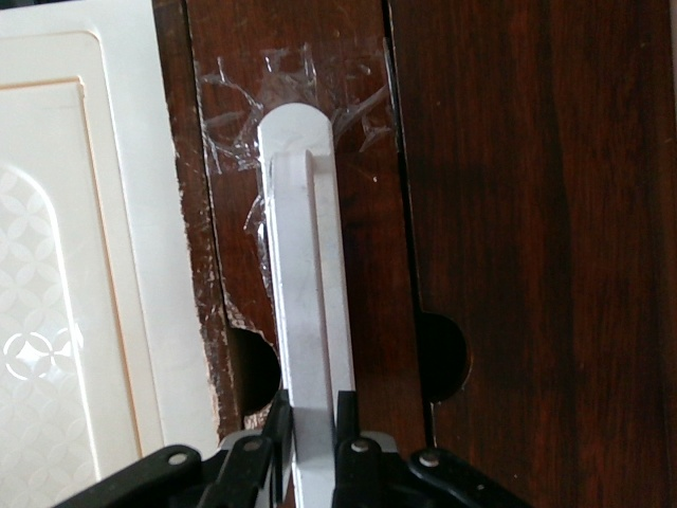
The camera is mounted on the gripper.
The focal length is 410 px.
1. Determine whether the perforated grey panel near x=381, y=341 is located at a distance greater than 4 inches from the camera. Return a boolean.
not found
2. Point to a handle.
x=300, y=286
